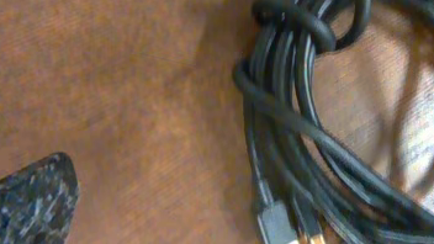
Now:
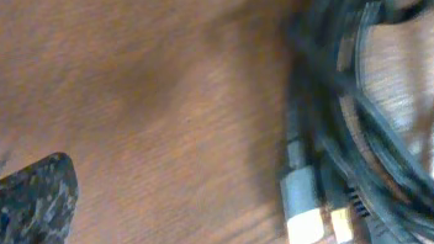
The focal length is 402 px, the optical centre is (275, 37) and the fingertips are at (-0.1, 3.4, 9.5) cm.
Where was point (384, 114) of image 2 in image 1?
[348, 136]
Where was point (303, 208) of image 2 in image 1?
[284, 242]
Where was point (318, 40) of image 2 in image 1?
[265, 82]
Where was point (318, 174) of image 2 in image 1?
[291, 207]
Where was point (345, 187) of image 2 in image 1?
[317, 216]
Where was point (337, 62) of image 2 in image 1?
[285, 99]
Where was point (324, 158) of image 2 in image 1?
[294, 191]
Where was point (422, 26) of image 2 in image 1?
[368, 46]
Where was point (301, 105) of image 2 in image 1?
[262, 146]
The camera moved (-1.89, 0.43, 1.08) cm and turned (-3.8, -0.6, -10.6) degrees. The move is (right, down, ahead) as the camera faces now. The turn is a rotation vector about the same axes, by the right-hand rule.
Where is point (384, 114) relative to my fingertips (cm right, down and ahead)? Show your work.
Same point in image 1: (348, 136)
Lens distortion: small
Without the rotation = (348, 136) rotated by (3.8, 0.6, 10.6) degrees = (334, 120)
Shift in x = 334 - 384 = -50 px
Pixels from centre = 334 - 275 = 59 px
Depth = (focal length * move right - pixels from centre * move ahead) / shift = (402 * (-1.89) - 59 * 1.08) / (-50) = (-759.78 - 63.72) / (-50) = -823.5 / (-50) = 16.5 cm
Right of the camera = (x - centre x) * depth / focal length = (384 - 275) * 16.5 / 402 = 4.5 cm
Down from the camera = (y - centre y) * depth / focal length = (114 - 37) * 16.5 / 402 = 3.2 cm
From the fingertips = (right, down, depth) - fingertips = (4.5, 3.2, 16.5) - (-0.1, 3.4, 9.5) = (4.6, -0.2, 7.0) cm
Between the fingers? no
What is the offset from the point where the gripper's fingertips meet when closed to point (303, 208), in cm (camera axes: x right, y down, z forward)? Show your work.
Same point in image 1: (284, 242)
Lens distortion: small
Without the rotation = (284, 242) rotated by (3.8, 0.6, 10.6) degrees = (254, 208)
Shift in x = 254 - 303 = -49 px
Pixels from centre = 254 - 275 = -21 px
Depth = (focal length * move right - pixels from centre * move ahead) / shift = (402 * (-1.89) - (-21) * 1.08) / (-49) = (-759.78 - (-22.68)) / (-49) = -737.1 / (-49) = 15.0 cm
Right of the camera = (x - centre x) * depth / focal length = (303 - 275) * 15.0 / 402 = 1.0 cm
Down from the camera = (y - centre y) * depth / focal length = (208 - 37) * 15.0 / 402 = 6.4 cm
From the fingertips = (right, down, depth) - fingertips = (1.0, 6.4, 15.0) - (-0.1, 3.4, 9.5) = (1.1, 3.0, 5.5) cm
Between the fingers? no
